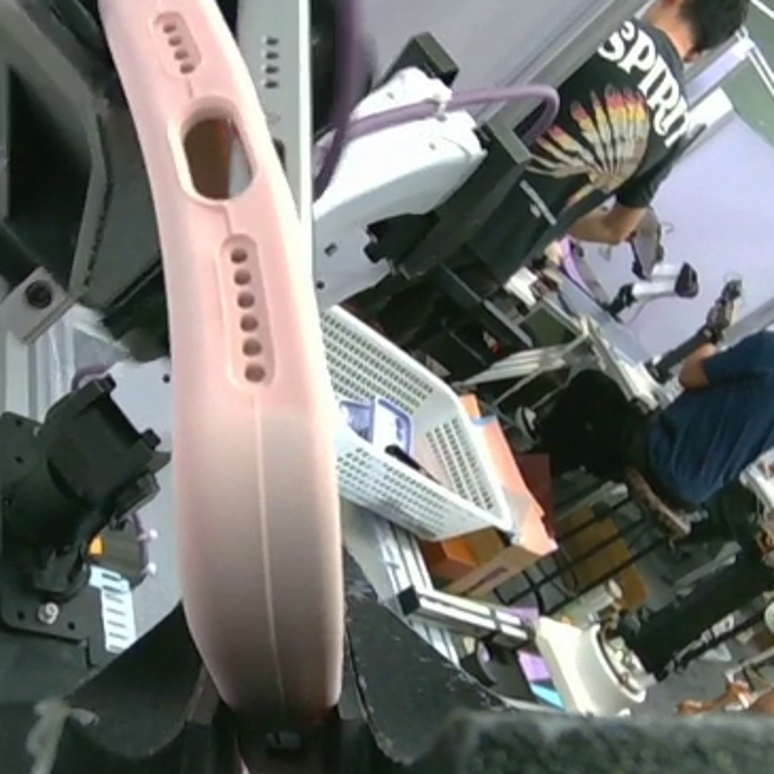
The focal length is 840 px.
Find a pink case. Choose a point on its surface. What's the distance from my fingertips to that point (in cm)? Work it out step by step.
Where the fingertips would meet: at (285, 554), depth ≈ 14.9 cm
Pink case: at (255, 461), depth ≈ 6.3 cm
Forward = object depth − fingertip depth = 6.3 − 14.9 = -8.6 cm
Right of the fingertips ≈ -0.1 cm
Down from the fingertips ≈ -1.7 cm
Distance = √(forward² + right² + down²) = √((-8.6)² + (-0.1)² + (-1.7)²) = 8.8 cm
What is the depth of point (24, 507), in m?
0.611
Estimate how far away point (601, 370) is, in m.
3.025
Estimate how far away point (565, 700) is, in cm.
103.3
